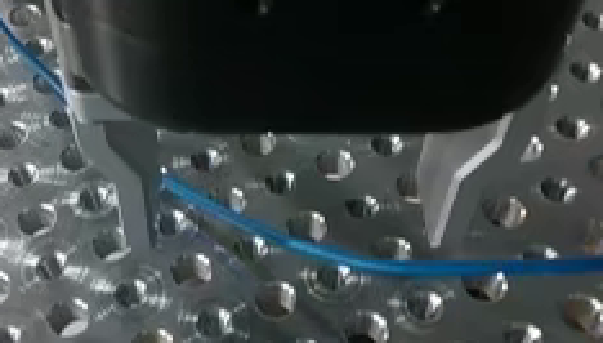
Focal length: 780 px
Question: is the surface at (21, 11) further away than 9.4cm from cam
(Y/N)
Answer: Y

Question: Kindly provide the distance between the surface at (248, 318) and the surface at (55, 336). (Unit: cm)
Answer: My estimate is 4cm.

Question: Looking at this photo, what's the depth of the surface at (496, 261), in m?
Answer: 0.17m, roughly.

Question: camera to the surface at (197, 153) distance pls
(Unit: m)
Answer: It's about 0.19m away.

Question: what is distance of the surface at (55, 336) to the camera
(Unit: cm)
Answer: 16cm.

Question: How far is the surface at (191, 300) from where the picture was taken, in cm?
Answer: Somewhere near 17cm.

